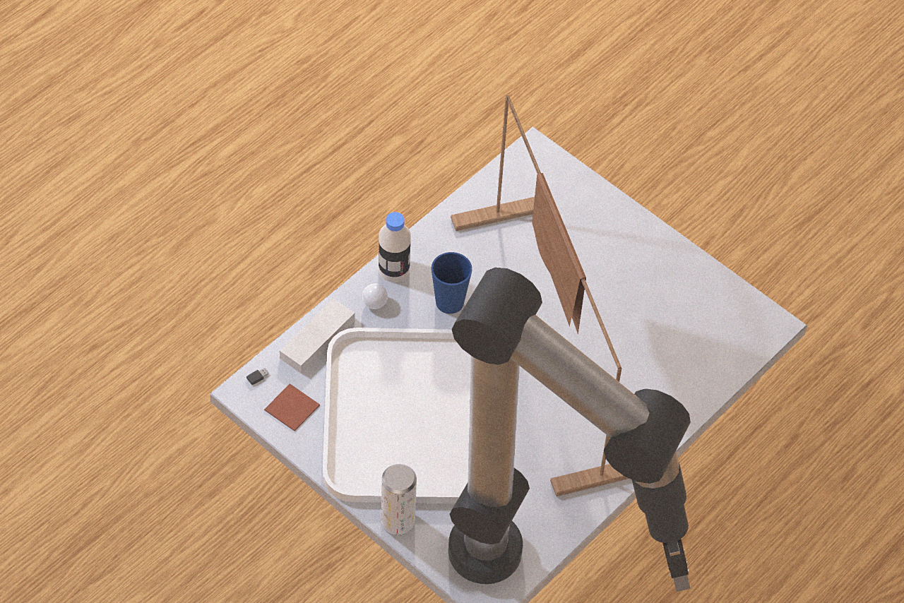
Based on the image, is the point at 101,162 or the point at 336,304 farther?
the point at 101,162

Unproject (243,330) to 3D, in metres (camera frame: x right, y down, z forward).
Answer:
(-0.426, 0.058, 4.464)

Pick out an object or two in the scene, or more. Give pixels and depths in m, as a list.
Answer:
- plug (257, 375): 3.560 m
- can (398, 498): 3.312 m

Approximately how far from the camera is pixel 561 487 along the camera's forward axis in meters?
3.453

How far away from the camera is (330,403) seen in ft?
11.613

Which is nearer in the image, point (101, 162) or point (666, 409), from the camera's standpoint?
point (666, 409)

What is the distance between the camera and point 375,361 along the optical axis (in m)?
3.589

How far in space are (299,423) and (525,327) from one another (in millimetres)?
755

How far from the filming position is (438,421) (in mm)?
3527

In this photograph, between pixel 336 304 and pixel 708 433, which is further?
pixel 708 433

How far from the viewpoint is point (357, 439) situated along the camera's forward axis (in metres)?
3.502

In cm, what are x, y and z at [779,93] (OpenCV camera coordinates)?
(73.0, -46.4, 488.2)

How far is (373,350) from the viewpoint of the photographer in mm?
3602

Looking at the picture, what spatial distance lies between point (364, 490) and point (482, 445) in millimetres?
415

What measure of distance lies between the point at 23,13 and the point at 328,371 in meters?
1.762

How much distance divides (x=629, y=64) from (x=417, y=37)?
48.3cm

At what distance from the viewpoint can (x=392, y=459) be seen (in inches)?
137.12

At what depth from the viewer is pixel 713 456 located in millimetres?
4327
